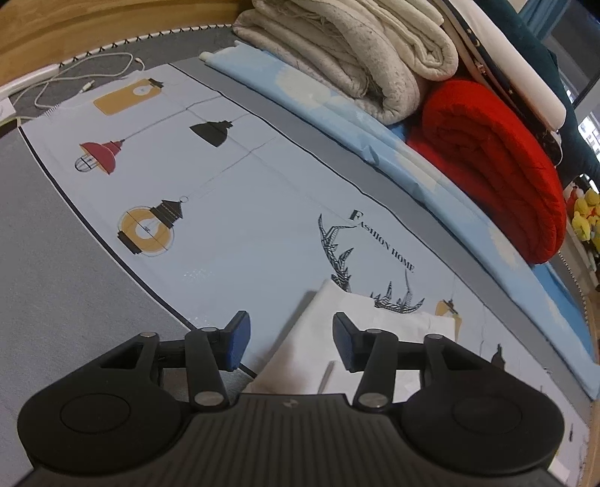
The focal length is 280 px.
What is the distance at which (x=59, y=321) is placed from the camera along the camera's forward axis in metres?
0.18

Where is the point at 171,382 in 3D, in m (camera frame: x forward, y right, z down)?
(0.190, -0.097, 0.105)

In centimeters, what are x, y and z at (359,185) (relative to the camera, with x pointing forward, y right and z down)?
(44.3, 10.8, -10.7)

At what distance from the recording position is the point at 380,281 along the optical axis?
1.156 feet

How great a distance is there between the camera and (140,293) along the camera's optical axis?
230 millimetres

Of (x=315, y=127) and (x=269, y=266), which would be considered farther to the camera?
(x=315, y=127)

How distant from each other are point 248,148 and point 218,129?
0.188 feet

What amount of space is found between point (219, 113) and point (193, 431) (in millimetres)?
451

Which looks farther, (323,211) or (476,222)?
(476,222)

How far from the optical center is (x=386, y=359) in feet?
0.26

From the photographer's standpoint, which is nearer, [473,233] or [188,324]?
[188,324]

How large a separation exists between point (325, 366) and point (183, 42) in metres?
0.72

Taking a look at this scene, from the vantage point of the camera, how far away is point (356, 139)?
491 millimetres

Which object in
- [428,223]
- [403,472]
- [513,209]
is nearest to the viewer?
[403,472]

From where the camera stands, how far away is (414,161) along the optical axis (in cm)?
53.0

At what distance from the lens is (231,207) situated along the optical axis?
0.32 m

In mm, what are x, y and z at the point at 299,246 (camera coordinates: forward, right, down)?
(330, 7, -5)

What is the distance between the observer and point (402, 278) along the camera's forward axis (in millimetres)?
372

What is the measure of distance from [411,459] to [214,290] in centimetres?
24.4

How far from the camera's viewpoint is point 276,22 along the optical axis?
54.4 centimetres

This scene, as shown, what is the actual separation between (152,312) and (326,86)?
23.43 inches

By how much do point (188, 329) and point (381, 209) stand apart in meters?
0.34

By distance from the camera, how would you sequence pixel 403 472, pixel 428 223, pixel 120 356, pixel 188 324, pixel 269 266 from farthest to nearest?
pixel 428 223 → pixel 269 266 → pixel 188 324 → pixel 120 356 → pixel 403 472
